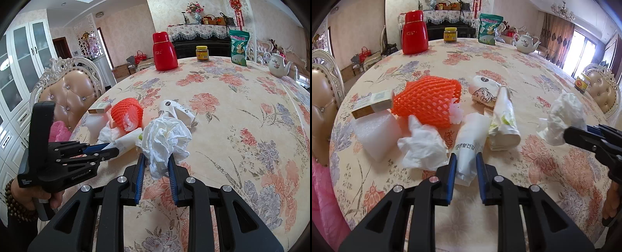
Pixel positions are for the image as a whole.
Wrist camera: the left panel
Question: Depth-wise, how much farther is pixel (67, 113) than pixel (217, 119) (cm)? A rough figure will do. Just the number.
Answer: 31

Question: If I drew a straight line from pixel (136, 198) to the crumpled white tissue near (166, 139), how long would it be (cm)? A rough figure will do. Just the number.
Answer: 6

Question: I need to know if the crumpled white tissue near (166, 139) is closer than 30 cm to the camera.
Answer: yes

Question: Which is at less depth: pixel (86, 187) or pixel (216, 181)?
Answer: pixel (86, 187)

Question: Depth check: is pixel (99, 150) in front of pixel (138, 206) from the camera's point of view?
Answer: no

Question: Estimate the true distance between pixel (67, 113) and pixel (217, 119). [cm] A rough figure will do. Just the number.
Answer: 75

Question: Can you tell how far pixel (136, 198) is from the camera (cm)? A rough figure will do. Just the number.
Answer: 7

